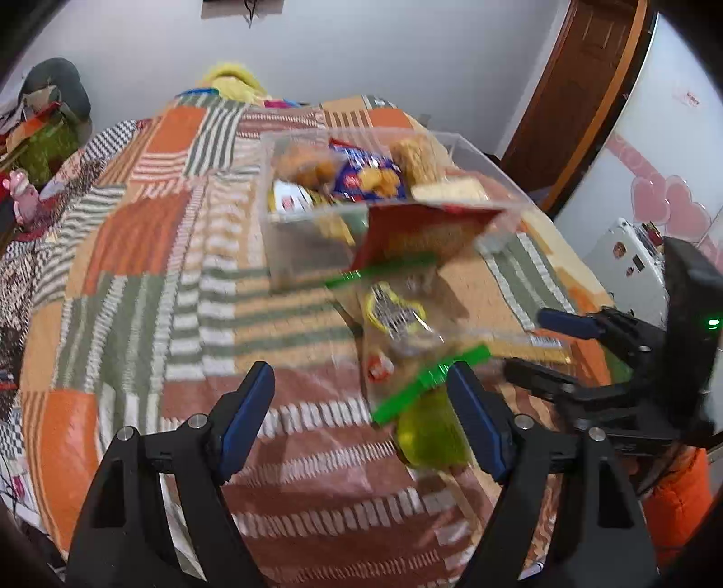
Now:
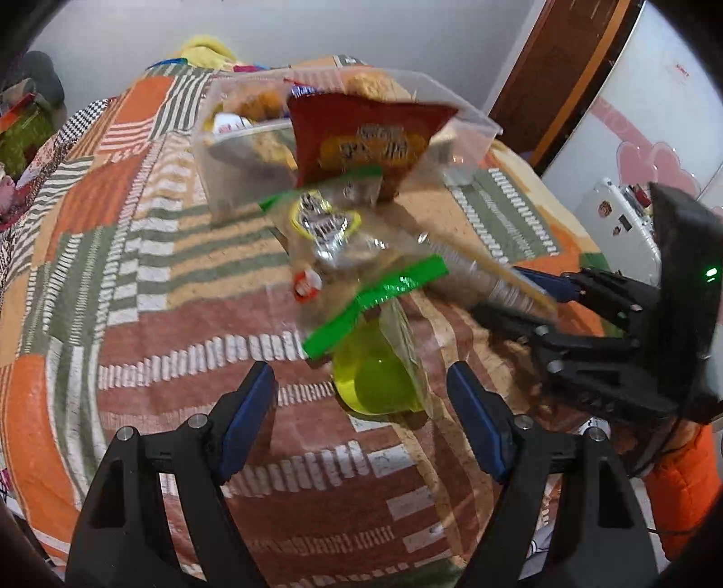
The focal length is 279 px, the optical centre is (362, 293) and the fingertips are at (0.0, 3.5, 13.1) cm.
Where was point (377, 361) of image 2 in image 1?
[431, 424]
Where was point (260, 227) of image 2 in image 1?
[321, 299]
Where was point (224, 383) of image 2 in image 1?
[301, 445]
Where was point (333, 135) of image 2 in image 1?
[401, 233]
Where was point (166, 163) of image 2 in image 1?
[216, 216]
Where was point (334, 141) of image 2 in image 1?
[401, 237]
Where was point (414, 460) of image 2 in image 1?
[456, 500]
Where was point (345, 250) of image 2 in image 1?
[412, 339]
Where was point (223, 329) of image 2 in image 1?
[295, 396]
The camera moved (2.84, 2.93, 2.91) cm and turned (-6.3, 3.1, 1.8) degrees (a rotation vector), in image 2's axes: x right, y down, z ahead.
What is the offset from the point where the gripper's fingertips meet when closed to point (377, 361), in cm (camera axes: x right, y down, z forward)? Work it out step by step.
Match in image 1: (431, 424)
Lens distortion: too large to triangulate
Estimated depth ≈ 12.2 cm
Right of the camera = (x − centre x) × depth / focal length = (377 − 362) × 12.2 / 279 = 0.7 cm
Down from the camera = (y − centre y) × depth / focal length = (361 − 293) × 12.2 / 279 = 3.0 cm
From the fingertips = (right, down, depth) − fingertips = (0.7, 3.0, 12.2) − (0.0, 3.5, 13.1) = (0.7, -0.5, -0.9) cm
Between the fingers? yes
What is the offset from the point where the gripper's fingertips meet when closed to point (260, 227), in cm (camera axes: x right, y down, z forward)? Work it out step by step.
Match in image 1: (321, 299)
Lens distortion: too large to triangulate
Estimated depth ≈ 18.6 cm
Right of the camera ≈ -7.2 cm
Down from the camera ≈ -4.7 cm
From the fingertips = (right, down, depth) − fingertips = (-7.2, -4.7, 18.6) − (0.0, 3.5, 13.1) = (-7.2, -8.2, 5.5) cm
Between the fingers? no
